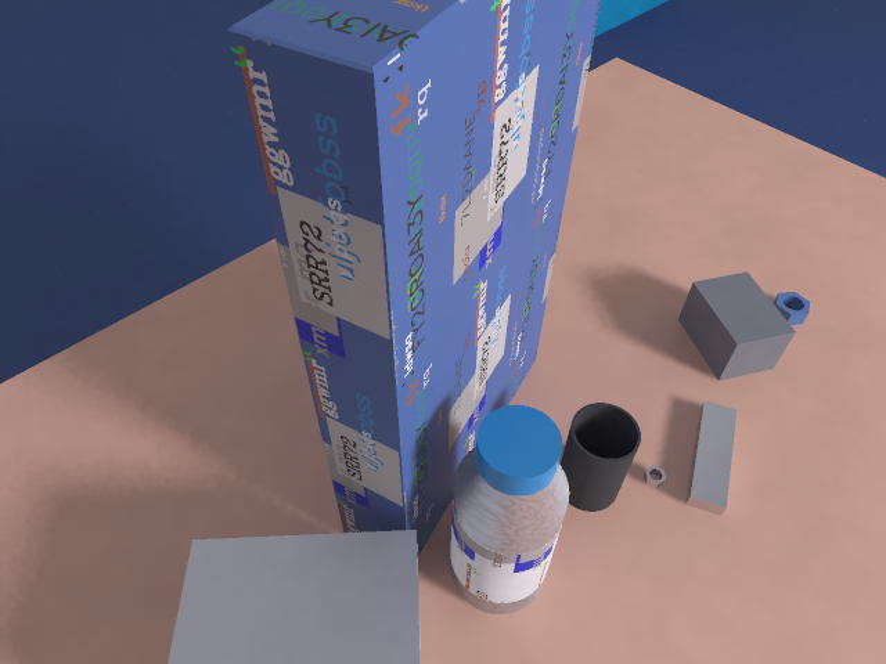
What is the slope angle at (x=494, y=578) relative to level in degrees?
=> 90 deg
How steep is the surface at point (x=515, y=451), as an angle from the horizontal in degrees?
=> 0 deg
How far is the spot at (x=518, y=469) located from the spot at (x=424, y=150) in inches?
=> 4.6 inches
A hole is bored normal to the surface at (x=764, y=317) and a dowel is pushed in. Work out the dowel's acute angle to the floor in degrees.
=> 90 deg
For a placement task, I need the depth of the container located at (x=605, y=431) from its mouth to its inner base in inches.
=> 1.9 inches
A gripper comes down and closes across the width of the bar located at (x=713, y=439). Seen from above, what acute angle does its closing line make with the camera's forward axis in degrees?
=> 69 deg
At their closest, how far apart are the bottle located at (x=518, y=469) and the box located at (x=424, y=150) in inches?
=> 0.5 inches
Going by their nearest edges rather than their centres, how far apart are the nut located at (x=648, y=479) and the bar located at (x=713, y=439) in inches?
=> 0.5 inches
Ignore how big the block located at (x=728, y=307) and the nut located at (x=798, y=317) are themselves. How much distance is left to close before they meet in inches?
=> 0.9 inches
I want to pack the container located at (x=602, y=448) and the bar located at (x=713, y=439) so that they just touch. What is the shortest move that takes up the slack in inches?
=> 1.3 inches
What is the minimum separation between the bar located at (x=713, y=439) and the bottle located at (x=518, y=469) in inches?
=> 3.2 inches
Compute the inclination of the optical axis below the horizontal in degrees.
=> 49 deg
